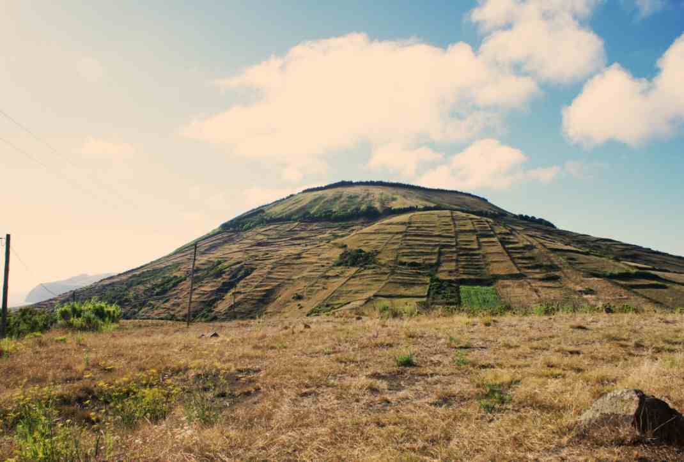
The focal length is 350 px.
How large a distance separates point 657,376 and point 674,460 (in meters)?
4.23

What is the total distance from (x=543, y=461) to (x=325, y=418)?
4.02 m

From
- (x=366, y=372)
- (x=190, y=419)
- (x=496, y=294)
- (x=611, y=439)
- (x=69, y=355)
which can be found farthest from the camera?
(x=496, y=294)

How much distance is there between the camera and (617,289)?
3113 inches

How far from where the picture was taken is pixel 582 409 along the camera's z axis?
671 centimetres

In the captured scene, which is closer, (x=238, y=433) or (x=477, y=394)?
(x=238, y=433)

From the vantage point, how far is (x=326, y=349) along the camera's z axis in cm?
1357

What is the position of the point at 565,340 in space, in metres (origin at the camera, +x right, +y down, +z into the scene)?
(8.60, 4.21, 13.50)

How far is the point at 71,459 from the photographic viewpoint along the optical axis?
19.2ft

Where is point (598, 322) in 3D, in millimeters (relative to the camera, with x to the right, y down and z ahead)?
(12505, 4454, 17094)

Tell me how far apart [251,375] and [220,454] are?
5.55 meters

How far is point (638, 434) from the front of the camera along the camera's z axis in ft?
17.2

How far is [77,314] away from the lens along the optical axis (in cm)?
3688

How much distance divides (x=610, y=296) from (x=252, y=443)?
9115cm

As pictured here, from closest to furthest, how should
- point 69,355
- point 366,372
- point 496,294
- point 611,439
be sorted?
1. point 611,439
2. point 366,372
3. point 69,355
4. point 496,294

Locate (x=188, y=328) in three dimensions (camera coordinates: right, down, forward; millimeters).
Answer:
(-14456, 9174, 33125)

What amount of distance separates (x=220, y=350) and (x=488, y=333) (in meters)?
11.6

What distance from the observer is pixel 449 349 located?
13273 mm

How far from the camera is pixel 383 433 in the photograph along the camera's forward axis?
644cm

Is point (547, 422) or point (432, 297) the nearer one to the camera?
point (547, 422)

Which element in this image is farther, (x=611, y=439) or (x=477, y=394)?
(x=477, y=394)

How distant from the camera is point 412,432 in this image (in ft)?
21.2

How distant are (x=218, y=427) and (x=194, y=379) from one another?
4971 millimetres
